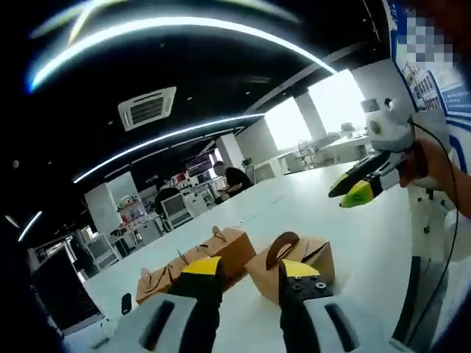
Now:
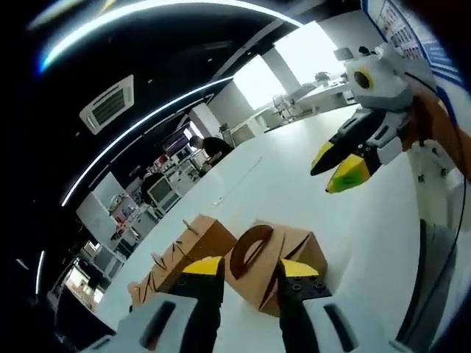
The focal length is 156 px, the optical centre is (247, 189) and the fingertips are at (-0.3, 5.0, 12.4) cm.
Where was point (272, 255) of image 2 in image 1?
[298, 257]
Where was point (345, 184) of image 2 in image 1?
[354, 201]
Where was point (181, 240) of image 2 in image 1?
[207, 244]
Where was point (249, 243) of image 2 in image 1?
[281, 244]
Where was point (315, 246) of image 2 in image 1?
[328, 254]
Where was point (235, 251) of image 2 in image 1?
[271, 247]
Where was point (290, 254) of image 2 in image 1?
[306, 258]
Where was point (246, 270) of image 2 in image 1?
[276, 264]
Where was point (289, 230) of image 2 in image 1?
[312, 239]
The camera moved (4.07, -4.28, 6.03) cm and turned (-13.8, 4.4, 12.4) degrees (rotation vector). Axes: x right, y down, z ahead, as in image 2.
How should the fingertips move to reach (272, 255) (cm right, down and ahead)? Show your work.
Match in image 1: (298, 257)
Lens distortion: noticeable, but triangulation still works here
Corrected for the turn = (298, 257) rotated by (13.8, -4.4, -12.4) degrees = (291, 205)
Disparity in y = 205 - 255 = -50 px
Pixels from centre = 205 - 189 = 16 px
Depth = (focal length * move down - pixels from centre * move ahead) / disparity = (156 * (-4.28) - 16 * 6.03) / (-50) = (-667.68 - 96.48) / (-50) = -764.16 / (-50) = 15.3 cm
Right of the camera: about 2.7 cm
Down from the camera: about 7.0 cm
Offset = (right, down, depth) - fingertips = (2.7, 7.0, 15.3) - (-0.3, 5.0, 12.4) = (3.0, 2.0, 2.9) cm
If I closed now, would that point be between the fingertips? no
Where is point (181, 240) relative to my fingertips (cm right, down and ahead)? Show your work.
Match in image 1: (207, 244)
Lens distortion: small
Corrected for the turn = (207, 244) rotated by (13.8, -4.4, -12.4) degrees = (205, 213)
Disparity in y = 213 - 240 = -27 px
Pixels from centre = 213 - 189 = 24 px
Depth = (focal length * move down - pixels from centre * move ahead) / disparity = (156 * (-4.28) - 24 * 6.03) / (-27) = (-667.68 - 144.72) / (-27) = -812.4 / (-27) = 30.1 cm
Right of the camera: about -14.1 cm
Down from the camera: about 10.8 cm
Offset = (right, down, depth) - fingertips = (-14.1, 10.8, 30.1) - (-0.3, 5.0, 12.4) = (-13.8, 5.8, 17.7) cm
If I closed now, would that point be between the fingertips? no
